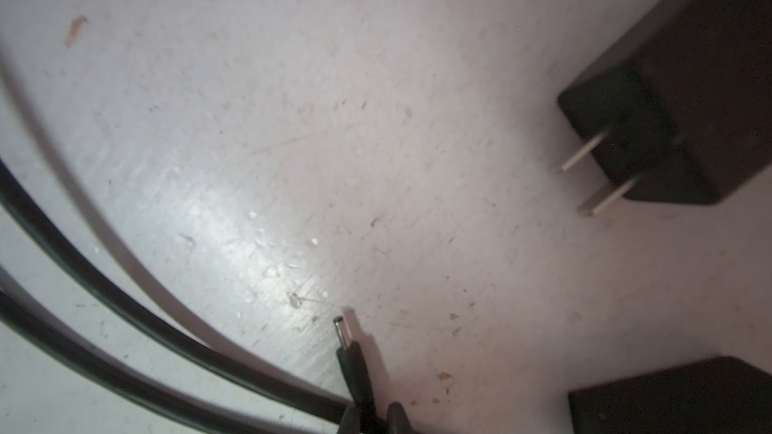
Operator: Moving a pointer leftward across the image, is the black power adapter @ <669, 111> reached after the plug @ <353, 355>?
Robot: No.
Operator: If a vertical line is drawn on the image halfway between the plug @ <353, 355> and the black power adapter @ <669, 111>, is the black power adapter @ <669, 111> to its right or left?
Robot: Right.
